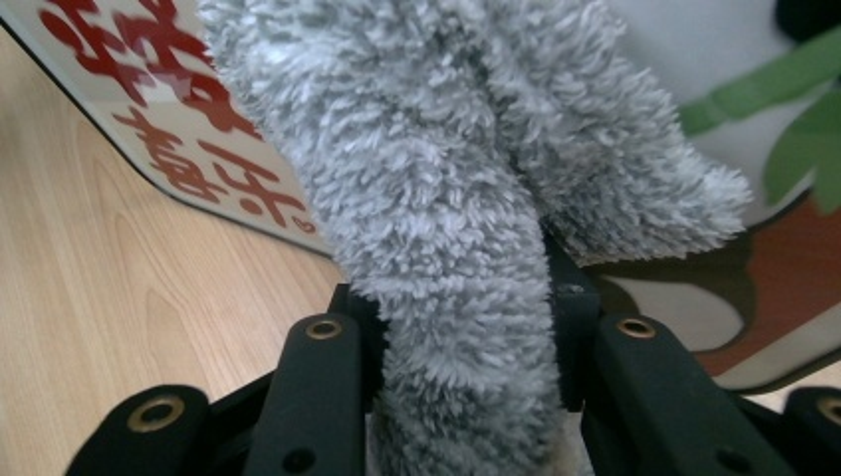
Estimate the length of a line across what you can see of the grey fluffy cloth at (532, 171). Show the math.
True span ≈ 6.2 cm
Opposite edges: (336, 251), (674, 114)
Span in pixels = √((674 − 336)² + (251 − 114)²) = 365 px
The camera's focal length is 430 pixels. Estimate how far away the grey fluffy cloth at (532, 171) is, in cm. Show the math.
Distance from the camera = focal length × true span ÷ span in pixels = 430 × 6.2 ÷ 365 = 7.3 cm
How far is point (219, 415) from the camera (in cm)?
6.5
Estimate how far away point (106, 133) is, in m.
0.213
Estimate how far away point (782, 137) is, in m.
0.079
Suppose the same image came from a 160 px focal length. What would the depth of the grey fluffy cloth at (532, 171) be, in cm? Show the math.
Distance from the camera = focal length × true span ÷ span in pixels = 160 × 6.2 ÷ 365 = 2.7 cm
